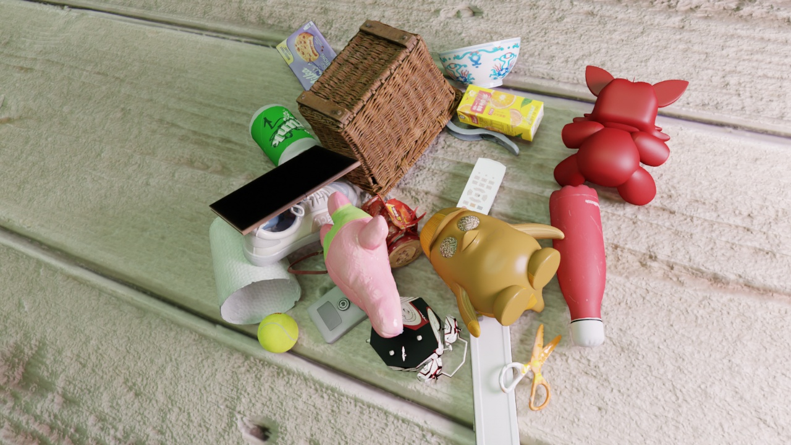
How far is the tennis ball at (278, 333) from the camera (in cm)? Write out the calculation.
Edge pixels: (257, 333), (299, 333)
True size across the line of sight ≈ 6.8 cm
Size in pixels = 299 − 257 = 42 px
Focal length ≈ 570 px
Depth = focal length × true size ÷ size in pixels = 570 × 6.8 ÷ 42 = 92.3 cm
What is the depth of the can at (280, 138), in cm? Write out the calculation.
Edge pixels: (256, 110), (297, 155)
True size across the line of sight ≈ 11.3 cm
Size in pixels = √((297 − 256)² + (155 − 110)²) = 61 px
Depth = focal length × true size ÷ size in pixels = 570 × 11.3 ÷ 61 = 105.6 cm
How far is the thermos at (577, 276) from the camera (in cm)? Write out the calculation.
Edge pixels: (571, 186), (590, 347)
True size across the line of sight ≈ 24.0 cm
Size in pixels = √((590 − 571)² + (347 − 186)²) = 162 px
Depth = focal length × true size ÷ size in pixels = 570 × 24.0 ÷ 162 = 84.4 cm
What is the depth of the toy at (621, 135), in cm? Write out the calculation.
Edge pixels: (670, 79), (637, 205)
True size across the line of sight ≈ 20.2 cm
Size in pixels = √((670 − 637)² + (205 − 79)²) = 130 px
Depth = focal length × true size ÷ size in pixels = 570 × 20.2 ÷ 130 = 88.6 cm
